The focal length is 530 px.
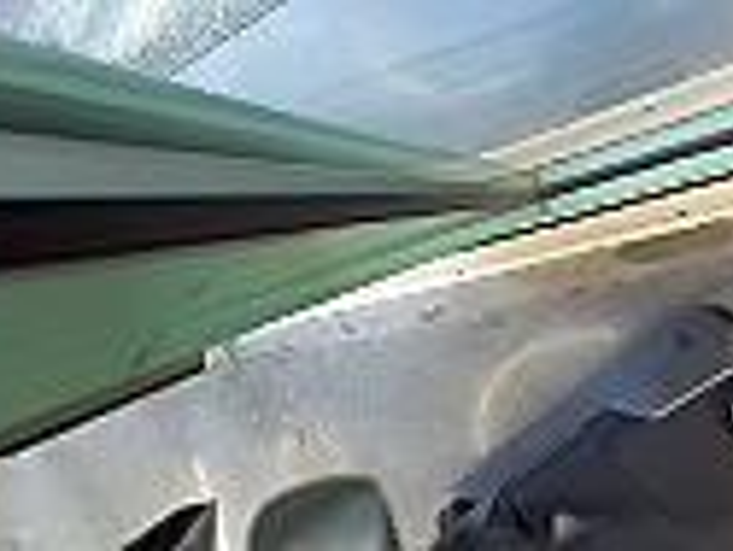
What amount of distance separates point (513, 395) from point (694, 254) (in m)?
0.385

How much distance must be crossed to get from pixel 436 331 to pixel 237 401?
56.2 centimetres

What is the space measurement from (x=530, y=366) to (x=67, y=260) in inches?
38.58

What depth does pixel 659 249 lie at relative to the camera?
893 mm

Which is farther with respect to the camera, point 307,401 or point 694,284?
point 307,401

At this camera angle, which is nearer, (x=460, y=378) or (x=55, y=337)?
(x=55, y=337)

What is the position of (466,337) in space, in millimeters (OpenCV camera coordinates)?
(192, 121, 1059)

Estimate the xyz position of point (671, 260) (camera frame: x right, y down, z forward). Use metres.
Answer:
(0.478, -0.023, 0.886)

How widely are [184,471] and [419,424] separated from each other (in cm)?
73.2

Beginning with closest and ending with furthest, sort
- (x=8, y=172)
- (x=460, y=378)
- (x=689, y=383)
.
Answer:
(x=8, y=172), (x=689, y=383), (x=460, y=378)

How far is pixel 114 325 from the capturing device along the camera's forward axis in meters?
0.146

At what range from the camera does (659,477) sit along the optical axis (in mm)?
706

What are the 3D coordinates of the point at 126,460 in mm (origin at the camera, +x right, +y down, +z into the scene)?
(-723, 558, 1530)

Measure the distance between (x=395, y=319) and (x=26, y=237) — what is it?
101.4cm

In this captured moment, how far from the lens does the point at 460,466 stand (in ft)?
3.579

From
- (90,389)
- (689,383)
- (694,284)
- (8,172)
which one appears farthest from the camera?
(694,284)

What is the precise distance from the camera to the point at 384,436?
115.5 centimetres

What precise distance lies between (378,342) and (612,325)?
443mm

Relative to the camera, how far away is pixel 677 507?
0.694 metres

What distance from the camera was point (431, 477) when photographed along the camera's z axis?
44.26 inches

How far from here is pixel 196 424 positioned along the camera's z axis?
4.575 feet

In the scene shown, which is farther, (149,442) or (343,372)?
(149,442)

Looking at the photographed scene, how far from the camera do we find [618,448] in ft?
2.364
